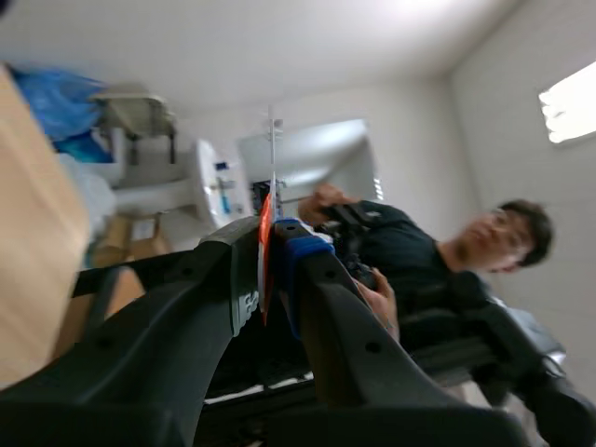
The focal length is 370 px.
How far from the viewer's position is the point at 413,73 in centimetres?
231.7

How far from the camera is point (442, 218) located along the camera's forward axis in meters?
2.451

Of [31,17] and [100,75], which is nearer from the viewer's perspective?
[31,17]

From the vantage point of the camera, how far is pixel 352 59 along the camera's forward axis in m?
2.005

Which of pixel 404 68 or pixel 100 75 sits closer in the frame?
pixel 100 75

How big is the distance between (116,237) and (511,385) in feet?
6.029

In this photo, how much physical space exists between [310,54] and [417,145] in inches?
38.75

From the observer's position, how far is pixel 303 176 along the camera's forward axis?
9.892 ft

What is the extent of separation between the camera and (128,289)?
61.5 cm

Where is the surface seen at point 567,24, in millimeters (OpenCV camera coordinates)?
(1121, -837, 1529)

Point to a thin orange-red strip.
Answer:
(263, 267)

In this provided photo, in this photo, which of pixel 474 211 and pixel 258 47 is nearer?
pixel 258 47

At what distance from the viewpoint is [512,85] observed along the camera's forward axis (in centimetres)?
190.3

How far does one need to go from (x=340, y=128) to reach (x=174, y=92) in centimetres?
107.2

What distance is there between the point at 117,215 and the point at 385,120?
1773 millimetres

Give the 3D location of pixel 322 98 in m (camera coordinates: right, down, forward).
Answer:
(0.124, -0.812, 2.401)

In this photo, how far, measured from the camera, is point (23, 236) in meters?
0.369

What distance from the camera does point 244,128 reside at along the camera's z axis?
238.1cm
